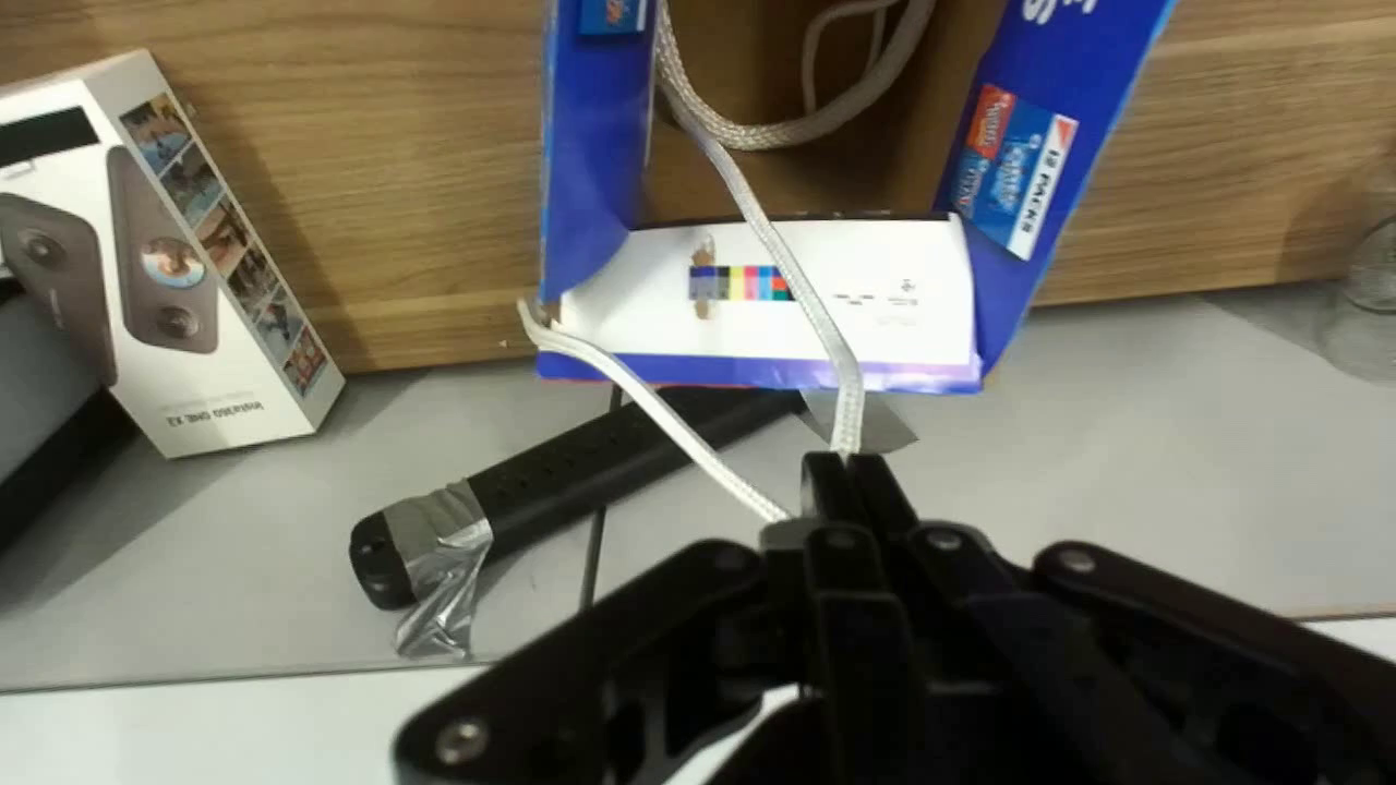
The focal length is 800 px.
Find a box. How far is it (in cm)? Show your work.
Position in the image: (137, 254)
Opposite edges: (55, 321), (241, 208)
Size in pixels = √((241 − 55)² + (321 − 208)²) = 218 px
Actual size ≈ 12.5 cm
Distance = focal length × actual size ÷ size in pixels = 800 × 12.5 ÷ 218 = 45.9 cm
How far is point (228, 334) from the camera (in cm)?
47.5
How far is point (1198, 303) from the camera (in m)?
0.555
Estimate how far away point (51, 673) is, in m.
0.414
